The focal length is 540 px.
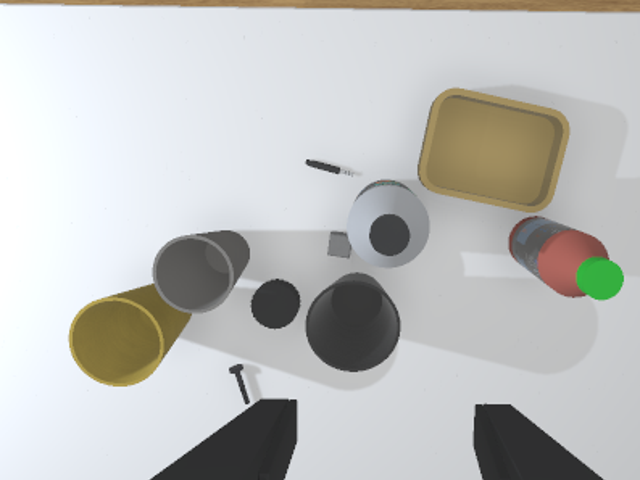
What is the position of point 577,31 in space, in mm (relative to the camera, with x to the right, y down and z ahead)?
(252, -203, 497)

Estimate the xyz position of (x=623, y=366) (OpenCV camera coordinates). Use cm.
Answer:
(32.9, 13.8, 54.3)

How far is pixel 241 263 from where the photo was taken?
19.92 inches

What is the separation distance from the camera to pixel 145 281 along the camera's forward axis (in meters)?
0.584

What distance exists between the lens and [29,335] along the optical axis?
60.7 centimetres

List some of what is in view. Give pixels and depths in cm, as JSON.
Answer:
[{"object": "bottle", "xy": [387, 226], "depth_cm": 39.0}, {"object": "plug", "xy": [326, 168], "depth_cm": 53.8}, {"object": "tray", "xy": [492, 150], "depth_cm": 52.1}, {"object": "cap", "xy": [276, 303], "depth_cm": 55.1}, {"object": "cup", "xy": [353, 324], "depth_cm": 56.3}, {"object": "block", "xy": [339, 245], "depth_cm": 53.3}]

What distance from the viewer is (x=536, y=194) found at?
1.714ft

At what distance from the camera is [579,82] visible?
1.655ft

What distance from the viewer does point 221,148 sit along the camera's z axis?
55.4 cm

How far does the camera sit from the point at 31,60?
561 millimetres

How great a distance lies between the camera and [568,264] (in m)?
0.391
